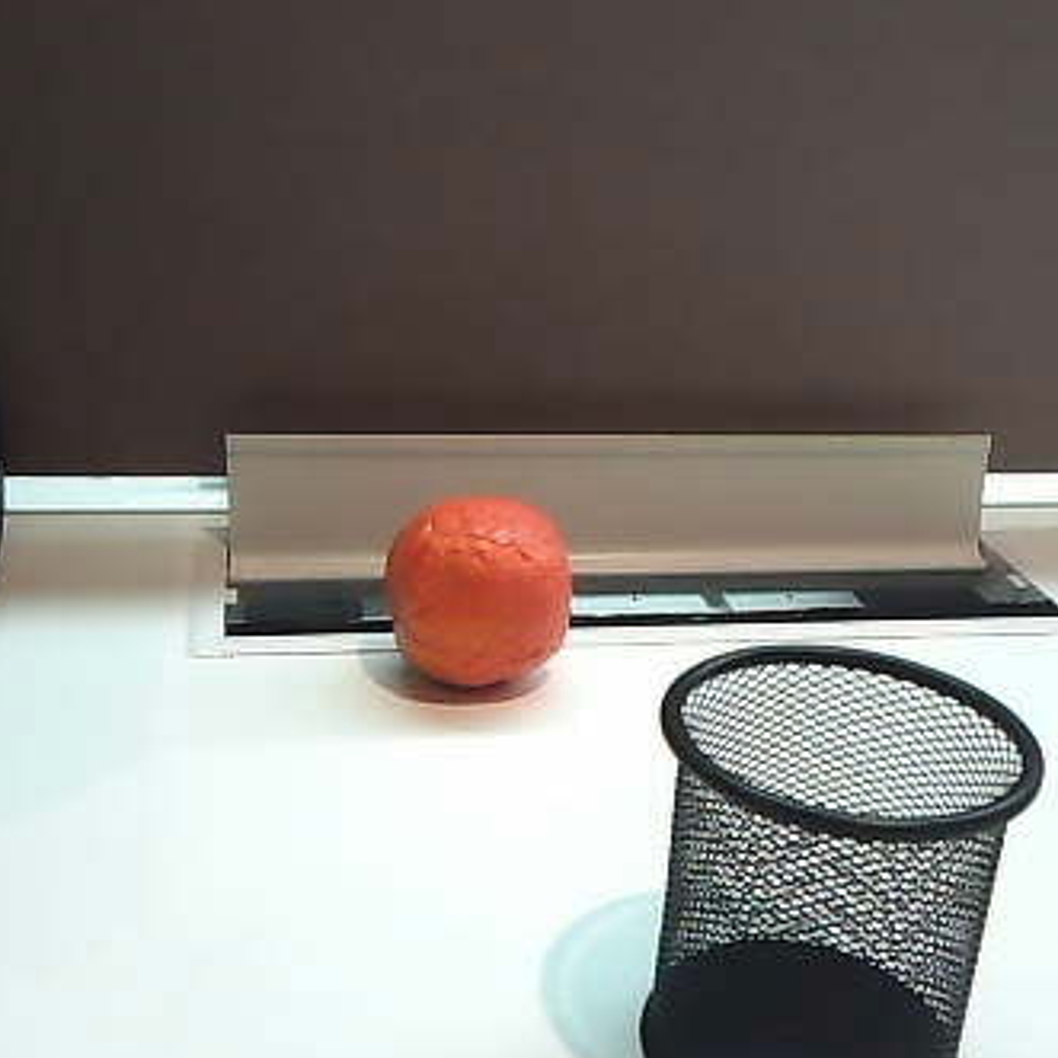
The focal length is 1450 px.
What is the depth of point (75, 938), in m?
0.405
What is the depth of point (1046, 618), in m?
0.656
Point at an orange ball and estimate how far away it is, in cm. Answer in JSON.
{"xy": [477, 576], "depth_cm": 51.8}
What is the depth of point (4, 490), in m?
0.651
